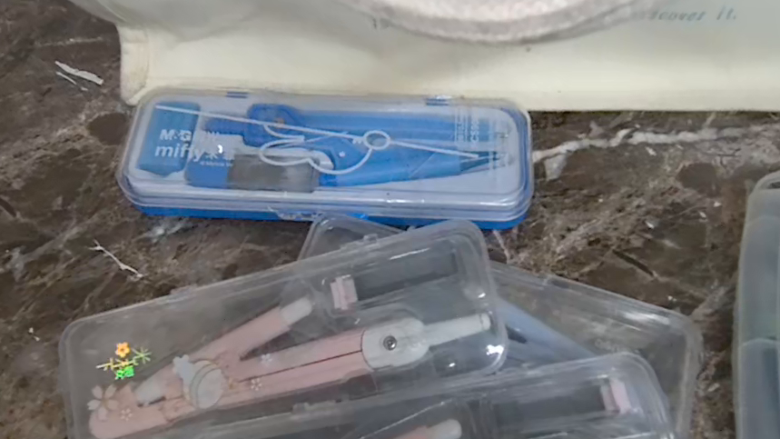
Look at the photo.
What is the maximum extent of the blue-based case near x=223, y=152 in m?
0.156
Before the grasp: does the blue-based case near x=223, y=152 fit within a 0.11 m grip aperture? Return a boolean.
true
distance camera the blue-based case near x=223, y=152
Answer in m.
0.234
